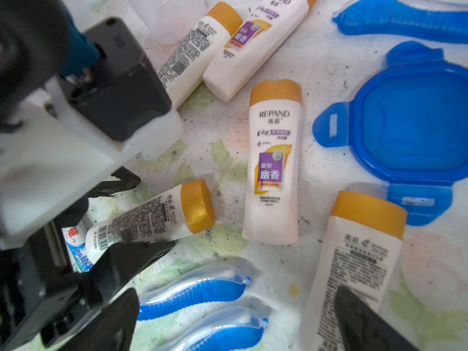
- What depth does the camera see the blue lid seen at (422, 121) at?
- 135 millimeters
- how much left or right till im lined up with the blue lid seen at (422, 121)
- 128 millimeters to the right
- by how far is the blue lid seen at (422, 121) above or below the gripper axis in the wrist cam image
- 63 millimeters up
